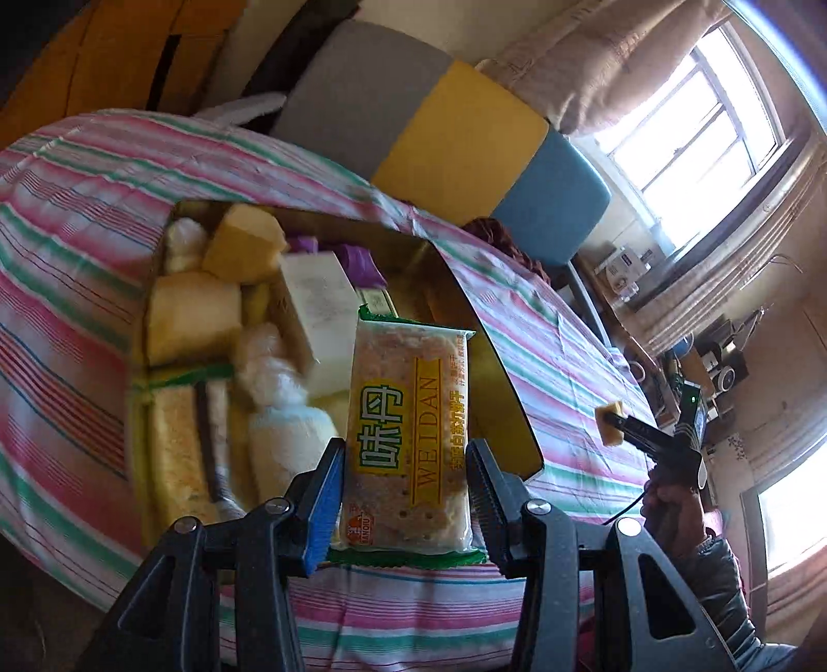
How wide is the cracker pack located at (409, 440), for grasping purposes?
4.4cm
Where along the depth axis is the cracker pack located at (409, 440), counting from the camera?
10.9cm
